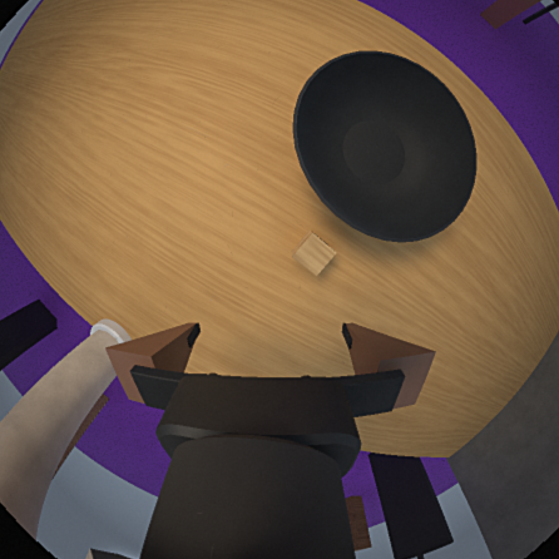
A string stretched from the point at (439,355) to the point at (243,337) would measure 298 millimetres.
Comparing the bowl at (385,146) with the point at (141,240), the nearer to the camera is the bowl at (385,146).
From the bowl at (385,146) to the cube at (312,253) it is 146 millimetres.
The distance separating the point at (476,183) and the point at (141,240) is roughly 445 millimetres.
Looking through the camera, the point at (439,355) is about 292 millimetres away.
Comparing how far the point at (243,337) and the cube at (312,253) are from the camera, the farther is the point at (243,337).
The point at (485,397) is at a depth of 335 millimetres.
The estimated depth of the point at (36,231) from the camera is 257 millimetres.
